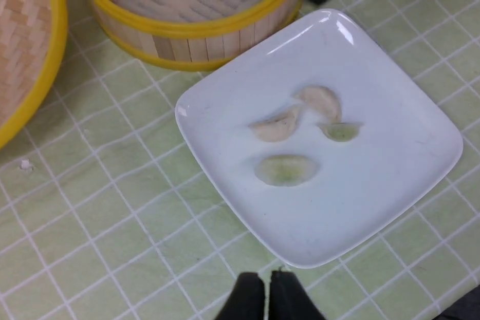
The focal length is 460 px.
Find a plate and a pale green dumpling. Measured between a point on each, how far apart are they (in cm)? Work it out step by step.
Plate: at (314, 219), depth ≈ 46.2 cm
Pale green dumpling: at (282, 170), depth ≈ 45.5 cm
Offset across the image ≈ 5.8 cm
Depth offset = 46.2 - 45.5 = 0.7 cm
Straight-line distance = √(offset across the image² + depth offset²) = √(5.8² + 0.7²) = 5.8 cm
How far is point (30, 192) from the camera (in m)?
0.473
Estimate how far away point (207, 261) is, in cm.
45.2
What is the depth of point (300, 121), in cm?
49.7
